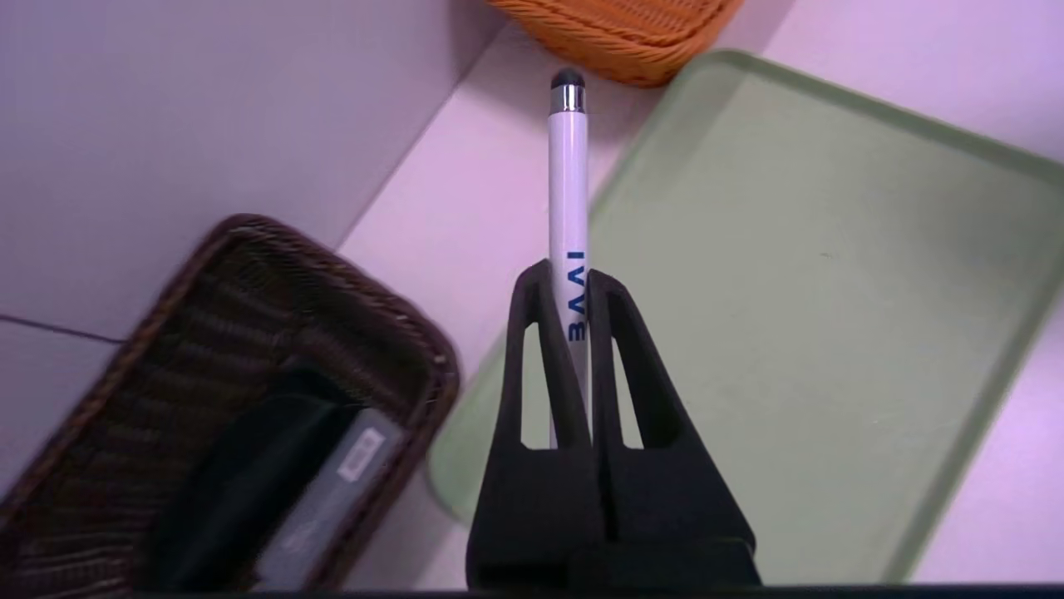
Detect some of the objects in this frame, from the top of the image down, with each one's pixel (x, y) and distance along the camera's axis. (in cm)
green tray: [841, 291]; 33.7 cm
dark brown wicker basket: [258, 295]; 36.7 cm

